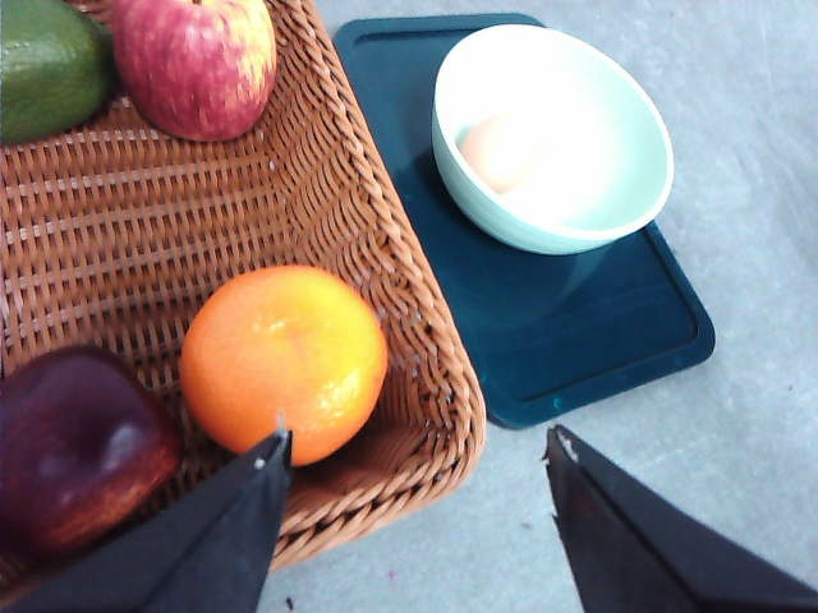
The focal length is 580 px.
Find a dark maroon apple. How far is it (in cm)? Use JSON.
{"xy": [90, 443], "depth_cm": 17.8}
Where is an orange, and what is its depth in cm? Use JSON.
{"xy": [285, 341], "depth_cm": 20.6}
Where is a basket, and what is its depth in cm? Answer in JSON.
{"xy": [129, 220], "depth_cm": 26.9}
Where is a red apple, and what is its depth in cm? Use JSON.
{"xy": [194, 58], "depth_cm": 24.2}
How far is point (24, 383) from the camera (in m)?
0.18
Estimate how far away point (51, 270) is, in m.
0.25
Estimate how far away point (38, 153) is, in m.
0.27
